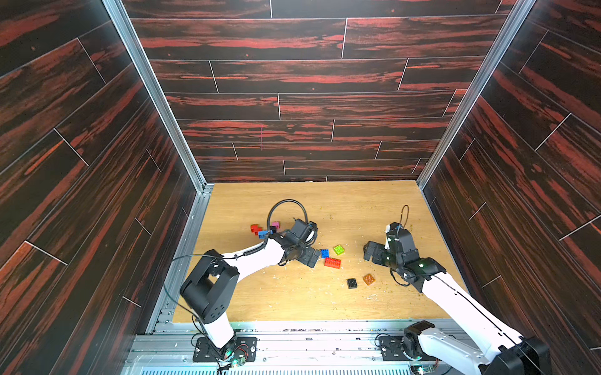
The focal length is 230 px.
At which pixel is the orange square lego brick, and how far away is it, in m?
(368, 279), 0.890 m
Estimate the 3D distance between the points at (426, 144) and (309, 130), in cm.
55.2
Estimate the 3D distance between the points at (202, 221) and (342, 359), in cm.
81.9
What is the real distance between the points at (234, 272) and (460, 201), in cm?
94.7
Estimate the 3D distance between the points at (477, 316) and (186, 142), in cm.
117.6
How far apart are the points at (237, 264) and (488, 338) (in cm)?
50.7
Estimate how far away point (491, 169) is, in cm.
79.2
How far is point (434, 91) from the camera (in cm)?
86.7
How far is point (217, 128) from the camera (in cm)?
98.6
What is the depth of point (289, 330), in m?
0.82
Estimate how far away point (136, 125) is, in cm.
78.4
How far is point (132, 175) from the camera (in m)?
0.76
